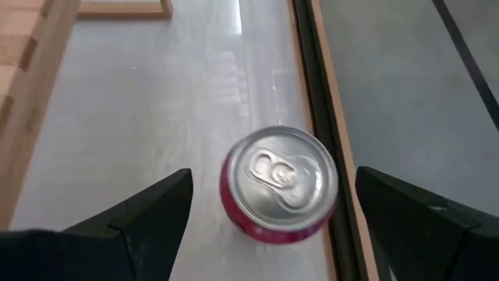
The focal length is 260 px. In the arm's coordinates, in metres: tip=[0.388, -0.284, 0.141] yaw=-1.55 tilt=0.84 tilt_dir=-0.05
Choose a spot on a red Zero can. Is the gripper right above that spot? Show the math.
Red Zero can: pixel (277, 175)
Spot straight below the gripper: (266, 197)
Gap right in the image ≈ 0.006 m
Gap up in the image ≈ 0.012 m
Image right, in the arm's axes = (cos(yaw), sin(yaw)) = (cos(-1.55), sin(-1.55)) = (0.021, -1.000)
Image up, in the arm's axes = (-sin(yaw), cos(yaw)) = (1.000, 0.021)
Move = gap right × image right + gap up × image up = 0.006 × (0.021, -1.000) + 0.012 × (1.000, 0.021) = (0.012, -0.006) m
New position = tip + move = (0.388, -0.284) + (0.012, -0.006) = (0.400, -0.290) m
Length of the move = √(0.012² + (-0.006)²) = 0.013 m
Lined up (within 0.02 m)? 0.013 < 0.02, so yes
